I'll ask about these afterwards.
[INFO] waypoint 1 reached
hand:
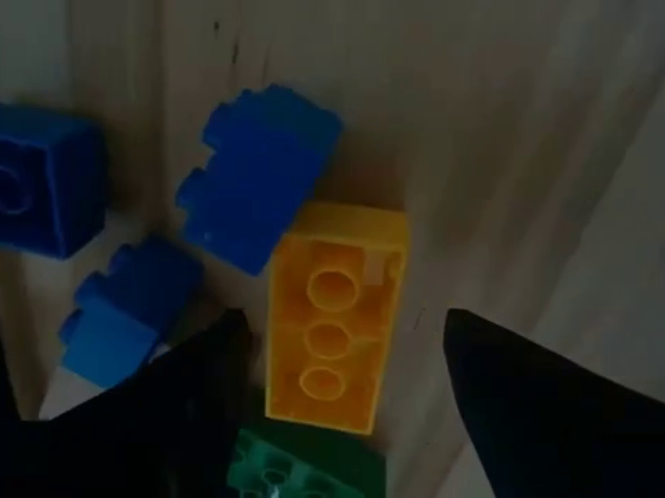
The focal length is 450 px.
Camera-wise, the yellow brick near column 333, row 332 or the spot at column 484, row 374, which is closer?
Pretty sure it's the spot at column 484, row 374.
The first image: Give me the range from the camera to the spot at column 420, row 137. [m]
Depth: 0.111 m.
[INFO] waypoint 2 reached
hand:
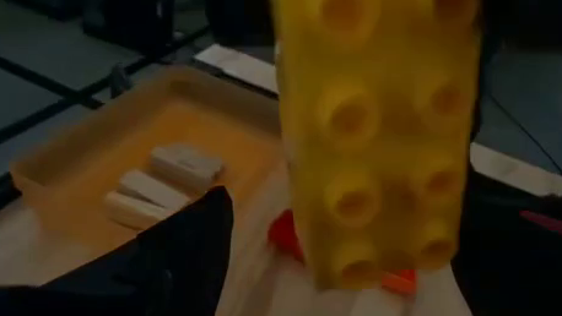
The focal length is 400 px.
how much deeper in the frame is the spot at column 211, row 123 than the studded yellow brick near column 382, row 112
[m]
0.485 m farther.
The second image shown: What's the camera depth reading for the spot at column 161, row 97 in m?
0.524 m.
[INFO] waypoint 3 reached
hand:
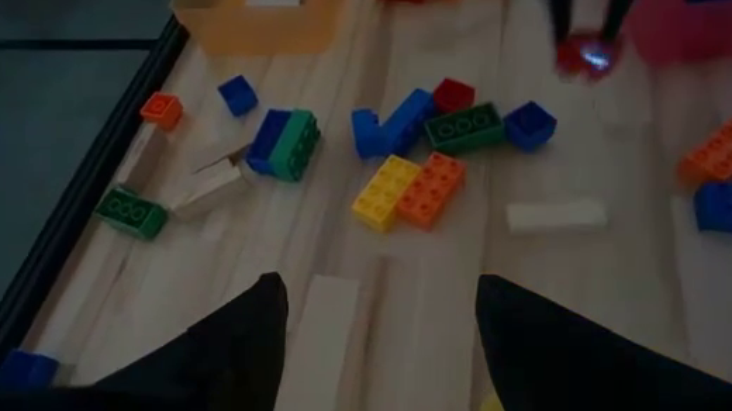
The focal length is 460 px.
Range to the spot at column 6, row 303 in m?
About 0.390 m.
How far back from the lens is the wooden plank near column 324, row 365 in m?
Roughly 0.339 m from the viewpoint.
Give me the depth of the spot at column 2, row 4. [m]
It's roughly 2.457 m from the lens.
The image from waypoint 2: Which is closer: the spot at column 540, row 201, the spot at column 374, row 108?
The nearer one is the spot at column 374, row 108.
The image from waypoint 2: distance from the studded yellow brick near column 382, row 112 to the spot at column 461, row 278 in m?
The distance is about 0.053 m.
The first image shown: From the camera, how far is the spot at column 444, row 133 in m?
The depth is 0.110 m.
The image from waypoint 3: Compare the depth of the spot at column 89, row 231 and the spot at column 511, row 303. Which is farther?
That's the spot at column 89, row 231.
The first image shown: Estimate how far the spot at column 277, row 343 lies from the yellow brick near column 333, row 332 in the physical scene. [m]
About 0.016 m.
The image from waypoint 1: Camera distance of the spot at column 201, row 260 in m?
0.137 m or so.
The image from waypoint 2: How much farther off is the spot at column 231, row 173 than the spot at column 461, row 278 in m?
0.390 m more distance.
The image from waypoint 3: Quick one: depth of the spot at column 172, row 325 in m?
About 0.375 m.
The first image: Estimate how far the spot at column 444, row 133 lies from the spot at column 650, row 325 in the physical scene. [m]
Somewhere around 0.082 m.
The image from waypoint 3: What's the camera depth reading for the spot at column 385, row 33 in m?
Looks like 0.529 m.
